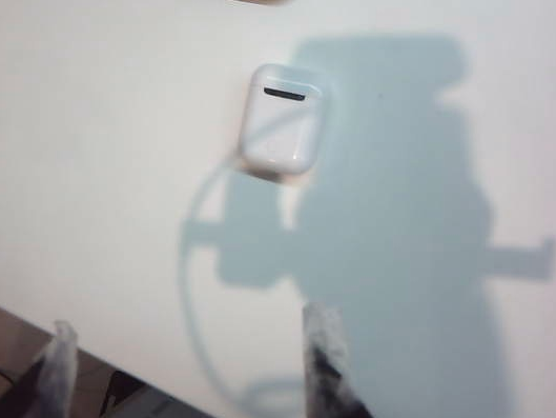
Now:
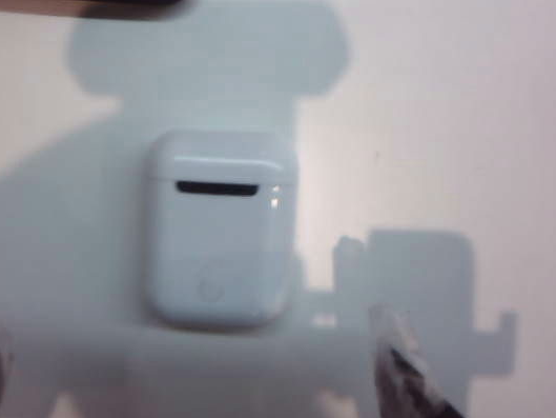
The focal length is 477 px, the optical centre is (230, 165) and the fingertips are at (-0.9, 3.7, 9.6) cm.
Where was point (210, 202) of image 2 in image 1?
[279, 101]
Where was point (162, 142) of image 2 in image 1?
[261, 68]
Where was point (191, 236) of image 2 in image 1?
[266, 117]
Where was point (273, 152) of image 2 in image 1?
[318, 82]
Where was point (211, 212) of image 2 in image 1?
[279, 106]
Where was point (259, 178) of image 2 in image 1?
[306, 93]
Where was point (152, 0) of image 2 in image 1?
out of view
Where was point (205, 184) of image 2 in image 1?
[278, 91]
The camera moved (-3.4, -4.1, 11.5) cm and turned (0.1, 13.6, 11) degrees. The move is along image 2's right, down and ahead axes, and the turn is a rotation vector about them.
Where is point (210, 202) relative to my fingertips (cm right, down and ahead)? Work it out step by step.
In image 1: (279, 101)
Lens distortion: small
Without the rotation = (279, 101) rotated by (-0.1, -13.6, -11) degrees = (153, 104)
Disparity in y = 104 - 202 = -98 px
Pixels from centre = 104 - 165 = -61 px
Depth = (focal length * move down - pixels from centre * move ahead) / disparity = (477 * (-4.1) - (-61) * 11.5) / (-98) = (-1955.7 - (-701.5)) / (-98) = -1254.2 / (-98) = 12.8 cm
Right of the camera = (x - centre x) * depth / focal length = (210 - 230) * 12.8 / 477 = -0.5 cm
Down from the camera = (y - centre y) * depth / focal length = (202 - 165) * 12.8 / 477 = 1.0 cm
Offset = (right, down, depth) - fingertips = (-0.5, 1.0, 12.8) - (-0.9, 3.7, 9.6) = (0.4, -2.7, 3.2) cm
Would closing now pinch that exact spot? no
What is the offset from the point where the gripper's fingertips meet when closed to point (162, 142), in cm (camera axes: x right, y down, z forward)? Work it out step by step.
In image 1: (261, 68)
Lens distortion: small
Without the rotation = (261, 68) rotated by (-0.1, -13.6, -11) degrees = (128, 74)
Disparity in y = 74 - 142 = -68 px
Pixels from centre = 74 - 165 = -91 px
Depth = (focal length * move down - pixels from centre * move ahead) / disparity = (477 * (-4.1) - (-91) * 11.5) / (-68) = (-1955.7 - (-1046.5)) / (-68) = -909.2 / (-68) = 13.4 cm
Right of the camera = (x - centre x) * depth / focal length = (162 - 230) * 13.4 / 477 = -1.9 cm
Down from the camera = (y - centre y) * depth / focal length = (142 - 165) * 13.4 / 477 = -0.6 cm
Offset = (right, down, depth) - fingertips = (-1.9, -0.6, 13.4) - (-0.9, 3.7, 9.6) = (-1.0, -4.3, 3.8) cm
Would closing now pinch that exact spot? no
